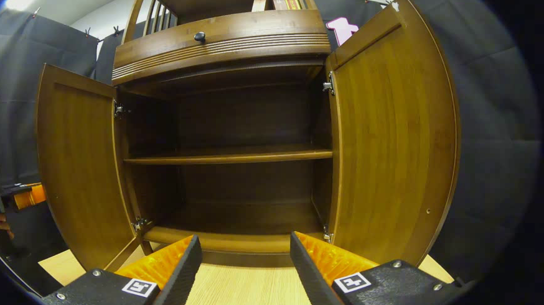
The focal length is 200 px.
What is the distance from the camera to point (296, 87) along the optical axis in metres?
0.783

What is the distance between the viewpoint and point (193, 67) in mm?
399

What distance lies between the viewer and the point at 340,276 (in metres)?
0.089

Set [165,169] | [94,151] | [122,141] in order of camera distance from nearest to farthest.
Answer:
[94,151]
[122,141]
[165,169]

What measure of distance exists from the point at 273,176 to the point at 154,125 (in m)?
0.536

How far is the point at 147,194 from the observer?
575 mm

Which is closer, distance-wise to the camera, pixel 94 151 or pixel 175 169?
pixel 94 151

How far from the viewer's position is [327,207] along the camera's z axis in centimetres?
54.6

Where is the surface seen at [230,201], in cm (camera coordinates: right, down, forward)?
(-18.2, 25.6, 86.8)

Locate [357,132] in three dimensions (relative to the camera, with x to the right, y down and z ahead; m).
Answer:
(0.152, -0.038, 0.327)

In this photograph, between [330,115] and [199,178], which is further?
[199,178]

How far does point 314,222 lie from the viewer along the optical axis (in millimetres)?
650

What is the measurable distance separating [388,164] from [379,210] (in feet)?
0.264

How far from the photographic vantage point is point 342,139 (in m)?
0.397

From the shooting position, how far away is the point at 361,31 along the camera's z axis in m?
0.224

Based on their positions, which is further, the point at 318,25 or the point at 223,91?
the point at 223,91

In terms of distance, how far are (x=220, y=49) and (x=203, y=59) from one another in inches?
1.95

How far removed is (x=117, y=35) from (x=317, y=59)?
4.894ft

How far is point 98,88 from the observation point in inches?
13.54

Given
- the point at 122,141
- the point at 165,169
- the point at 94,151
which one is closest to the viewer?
the point at 94,151

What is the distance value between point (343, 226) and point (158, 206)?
0.623 metres

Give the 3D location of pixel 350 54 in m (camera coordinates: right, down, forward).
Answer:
(0.143, -0.186, 0.286)

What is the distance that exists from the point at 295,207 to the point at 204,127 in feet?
1.806
